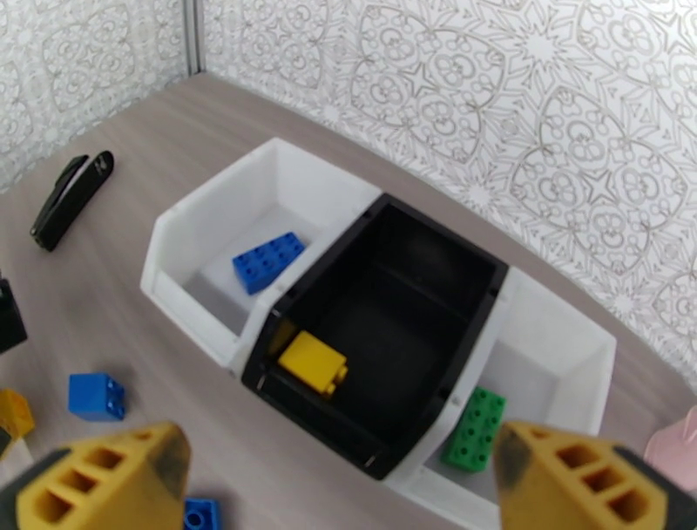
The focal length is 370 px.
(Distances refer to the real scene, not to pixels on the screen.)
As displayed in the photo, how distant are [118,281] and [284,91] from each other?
398mm

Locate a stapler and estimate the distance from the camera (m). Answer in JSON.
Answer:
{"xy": [69, 200], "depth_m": 0.327}

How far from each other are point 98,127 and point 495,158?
601 millimetres

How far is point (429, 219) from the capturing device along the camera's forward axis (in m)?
0.283

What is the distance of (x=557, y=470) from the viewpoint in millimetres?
59

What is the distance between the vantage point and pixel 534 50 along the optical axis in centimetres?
27.2

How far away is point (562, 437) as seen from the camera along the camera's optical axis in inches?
2.83

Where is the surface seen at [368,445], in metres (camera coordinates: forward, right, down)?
(0.212, 0.015, 0.113)

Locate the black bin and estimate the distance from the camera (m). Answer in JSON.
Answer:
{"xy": [436, 226], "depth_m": 0.280}

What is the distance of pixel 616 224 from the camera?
319mm

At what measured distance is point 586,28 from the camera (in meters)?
0.217

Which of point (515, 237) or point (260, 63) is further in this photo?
point (260, 63)

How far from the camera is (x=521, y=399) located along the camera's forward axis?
0.911 ft

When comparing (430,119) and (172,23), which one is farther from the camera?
(172,23)

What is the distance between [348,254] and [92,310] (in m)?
0.250

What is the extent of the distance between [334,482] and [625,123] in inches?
16.27

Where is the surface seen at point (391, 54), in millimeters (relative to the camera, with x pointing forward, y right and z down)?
(384, 57, -259)

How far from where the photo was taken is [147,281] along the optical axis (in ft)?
0.872

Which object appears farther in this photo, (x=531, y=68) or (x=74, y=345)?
(x=531, y=68)

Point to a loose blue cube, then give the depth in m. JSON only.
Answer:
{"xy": [96, 396], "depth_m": 0.209}
